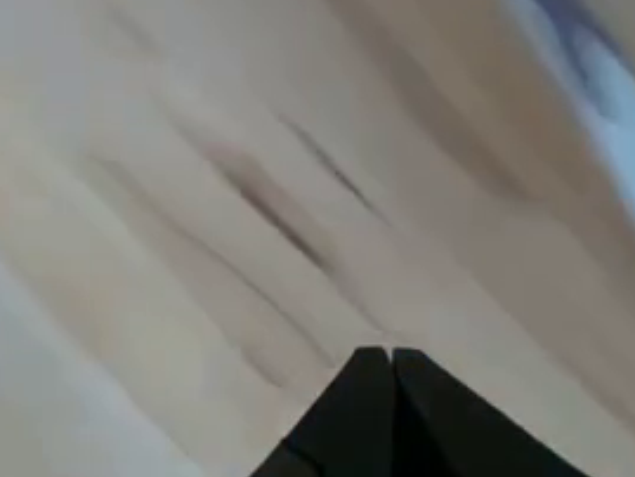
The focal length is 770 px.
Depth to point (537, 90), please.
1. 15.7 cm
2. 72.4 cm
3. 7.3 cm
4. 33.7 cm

1. 15.7 cm

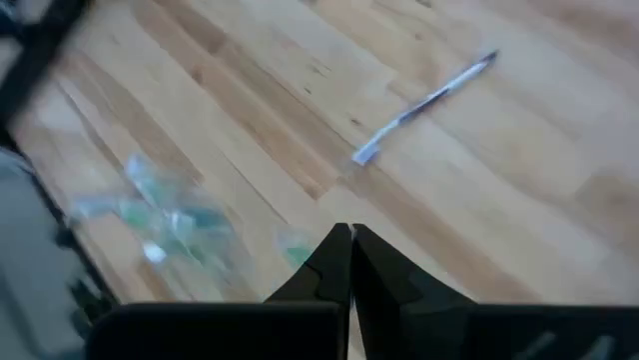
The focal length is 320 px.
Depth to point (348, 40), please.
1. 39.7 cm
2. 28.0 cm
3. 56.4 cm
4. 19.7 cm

1. 39.7 cm

